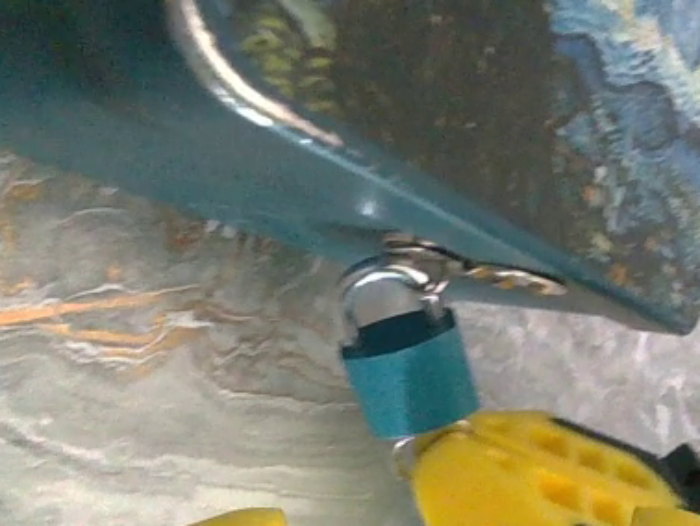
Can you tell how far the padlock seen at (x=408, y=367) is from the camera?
Roughly 13.6 centimeters
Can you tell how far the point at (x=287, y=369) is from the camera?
Roughly 17.8 centimeters
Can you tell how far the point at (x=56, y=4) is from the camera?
Roughly 7.3 centimeters
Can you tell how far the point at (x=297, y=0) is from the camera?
Roughly 7.0 centimeters
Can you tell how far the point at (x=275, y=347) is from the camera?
Roughly 17.4 centimeters
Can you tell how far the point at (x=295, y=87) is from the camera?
Roughly 7.1 centimeters
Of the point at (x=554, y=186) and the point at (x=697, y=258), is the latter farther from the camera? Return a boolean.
True
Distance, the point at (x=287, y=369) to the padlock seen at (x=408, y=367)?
Roughly 5.0 centimeters
